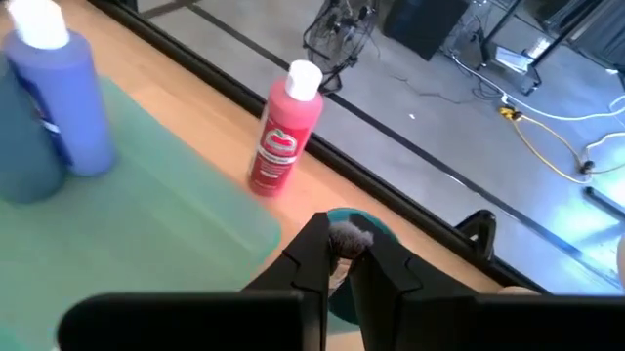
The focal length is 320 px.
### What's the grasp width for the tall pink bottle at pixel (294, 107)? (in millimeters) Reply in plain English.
Somewhere near 45 millimetres.

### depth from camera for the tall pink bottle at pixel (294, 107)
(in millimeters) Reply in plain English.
Roughly 270 millimetres.

